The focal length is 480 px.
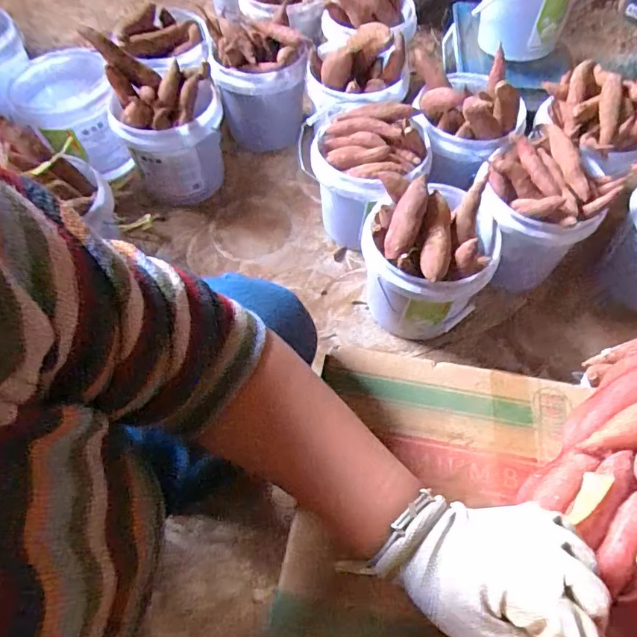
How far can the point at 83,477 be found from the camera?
24.0cm

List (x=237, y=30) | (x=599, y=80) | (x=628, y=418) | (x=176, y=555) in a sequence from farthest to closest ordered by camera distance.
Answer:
(x=237, y=30), (x=599, y=80), (x=176, y=555), (x=628, y=418)

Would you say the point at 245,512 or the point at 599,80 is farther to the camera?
the point at 599,80

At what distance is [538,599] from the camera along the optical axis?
25.4 centimetres

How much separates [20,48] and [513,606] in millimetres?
1437

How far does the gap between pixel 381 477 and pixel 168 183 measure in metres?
0.898

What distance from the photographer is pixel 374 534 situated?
0.300 meters

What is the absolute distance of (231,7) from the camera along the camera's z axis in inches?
54.72

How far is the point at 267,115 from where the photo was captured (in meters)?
1.120

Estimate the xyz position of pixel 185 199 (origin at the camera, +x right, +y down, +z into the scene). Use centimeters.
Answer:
(-29.7, -26.5, 107.1)

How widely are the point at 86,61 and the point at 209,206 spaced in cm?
38.2

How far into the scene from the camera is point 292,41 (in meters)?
0.996

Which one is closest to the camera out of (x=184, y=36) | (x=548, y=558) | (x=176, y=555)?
(x=548, y=558)

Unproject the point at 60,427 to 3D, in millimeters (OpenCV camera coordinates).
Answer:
(-119, 50, 221)

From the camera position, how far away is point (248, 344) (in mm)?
316

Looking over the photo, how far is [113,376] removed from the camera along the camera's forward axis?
256 millimetres

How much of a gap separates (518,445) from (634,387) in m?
0.110

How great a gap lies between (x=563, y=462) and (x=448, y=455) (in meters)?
0.100

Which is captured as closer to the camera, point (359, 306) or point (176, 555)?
point (176, 555)

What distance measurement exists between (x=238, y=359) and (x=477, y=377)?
0.904ft

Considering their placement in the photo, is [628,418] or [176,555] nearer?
[628,418]

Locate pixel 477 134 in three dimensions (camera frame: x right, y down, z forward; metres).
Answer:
(0.280, -0.324, 0.847)

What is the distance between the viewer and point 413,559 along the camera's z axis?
0.292 metres
